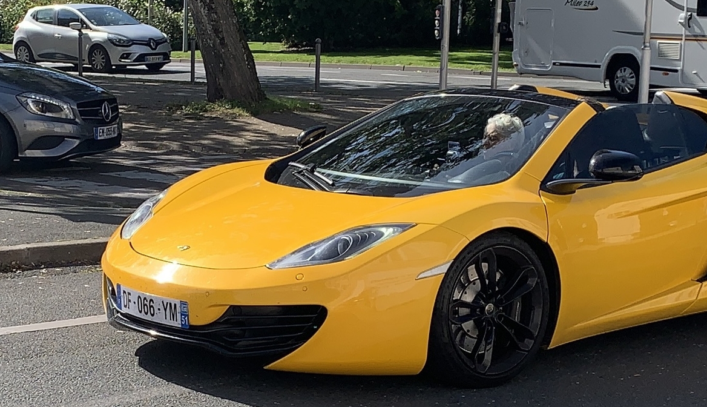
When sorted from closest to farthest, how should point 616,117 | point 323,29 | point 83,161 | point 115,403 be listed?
point 115,403, point 616,117, point 83,161, point 323,29

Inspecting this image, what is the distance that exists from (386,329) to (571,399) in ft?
2.85

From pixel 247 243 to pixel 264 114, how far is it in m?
13.1

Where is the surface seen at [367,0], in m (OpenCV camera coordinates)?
(0.44, -6.34, 45.22)

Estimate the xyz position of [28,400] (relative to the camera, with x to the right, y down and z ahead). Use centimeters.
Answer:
(-132, 81, 599)

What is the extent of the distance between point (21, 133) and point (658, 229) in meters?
8.09

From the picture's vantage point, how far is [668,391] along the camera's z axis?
6.21 metres

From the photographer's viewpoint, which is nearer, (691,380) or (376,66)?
(691,380)

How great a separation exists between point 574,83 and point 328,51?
17.1 meters

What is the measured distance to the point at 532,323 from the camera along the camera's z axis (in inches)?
249

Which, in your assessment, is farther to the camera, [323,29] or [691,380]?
[323,29]

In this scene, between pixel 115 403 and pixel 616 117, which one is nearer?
pixel 115 403

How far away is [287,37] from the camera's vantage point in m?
46.3

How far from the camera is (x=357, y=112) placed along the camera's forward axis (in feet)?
66.5

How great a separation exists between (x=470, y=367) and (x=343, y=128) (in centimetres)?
205

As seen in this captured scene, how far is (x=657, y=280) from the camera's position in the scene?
6803mm

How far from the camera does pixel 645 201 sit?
6.72m

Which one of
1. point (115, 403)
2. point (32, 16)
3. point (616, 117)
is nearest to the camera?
point (115, 403)

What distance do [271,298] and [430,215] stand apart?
0.78m

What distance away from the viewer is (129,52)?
3139cm

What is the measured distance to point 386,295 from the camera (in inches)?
232

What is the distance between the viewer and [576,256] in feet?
21.1

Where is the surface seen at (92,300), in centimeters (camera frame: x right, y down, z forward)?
(-143, 53, 804)
